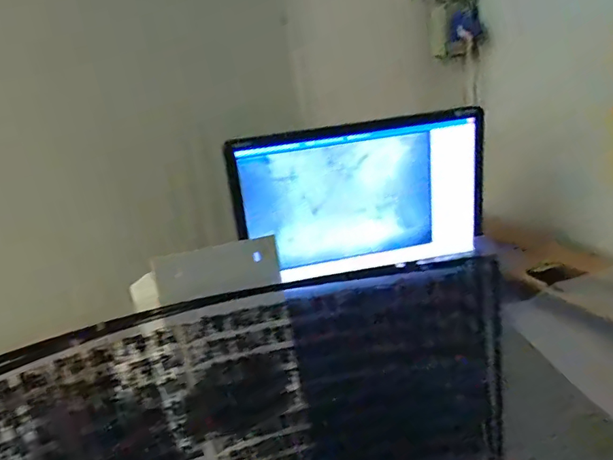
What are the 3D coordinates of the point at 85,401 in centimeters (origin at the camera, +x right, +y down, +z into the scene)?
(-12.9, 10.0, 29.2)

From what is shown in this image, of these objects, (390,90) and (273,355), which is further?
(390,90)

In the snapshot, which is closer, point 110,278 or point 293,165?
point 110,278

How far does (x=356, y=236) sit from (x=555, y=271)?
0.436 metres

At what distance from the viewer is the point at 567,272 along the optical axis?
3.243ft

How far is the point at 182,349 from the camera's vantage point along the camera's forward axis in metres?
0.311

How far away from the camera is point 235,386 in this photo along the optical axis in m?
0.328

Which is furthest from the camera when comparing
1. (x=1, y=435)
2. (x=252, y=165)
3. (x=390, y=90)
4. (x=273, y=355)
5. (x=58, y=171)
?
(x=390, y=90)

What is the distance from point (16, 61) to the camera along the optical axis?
0.573m

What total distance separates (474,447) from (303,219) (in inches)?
22.08

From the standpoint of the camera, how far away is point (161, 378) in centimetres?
31.2

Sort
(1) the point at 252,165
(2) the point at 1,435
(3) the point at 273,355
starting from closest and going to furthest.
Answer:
1. (2) the point at 1,435
2. (3) the point at 273,355
3. (1) the point at 252,165

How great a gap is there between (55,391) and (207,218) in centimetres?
34.8

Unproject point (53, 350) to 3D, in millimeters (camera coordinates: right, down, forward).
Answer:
(-142, 68, 280)

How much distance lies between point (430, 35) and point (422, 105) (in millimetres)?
190

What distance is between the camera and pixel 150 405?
31.3cm

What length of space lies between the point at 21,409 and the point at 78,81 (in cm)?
43.1

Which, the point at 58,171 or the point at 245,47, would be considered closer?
the point at 58,171

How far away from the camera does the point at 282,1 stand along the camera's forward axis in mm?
1106

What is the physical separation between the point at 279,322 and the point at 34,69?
0.460 m

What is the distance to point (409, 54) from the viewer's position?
4.433ft

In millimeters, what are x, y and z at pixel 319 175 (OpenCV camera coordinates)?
(23, -96, 863)

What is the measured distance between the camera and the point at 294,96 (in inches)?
46.54
